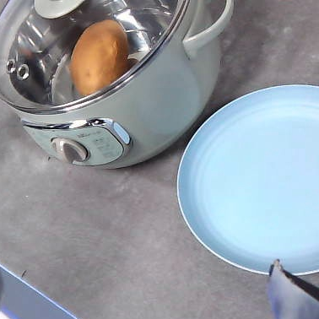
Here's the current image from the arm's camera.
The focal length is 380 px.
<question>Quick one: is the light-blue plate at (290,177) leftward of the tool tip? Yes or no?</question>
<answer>No</answer>
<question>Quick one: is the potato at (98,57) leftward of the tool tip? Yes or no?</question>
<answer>Yes</answer>
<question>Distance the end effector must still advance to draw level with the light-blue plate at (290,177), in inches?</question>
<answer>9.7</answer>
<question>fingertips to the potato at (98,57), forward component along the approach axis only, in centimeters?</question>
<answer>32.6</answer>
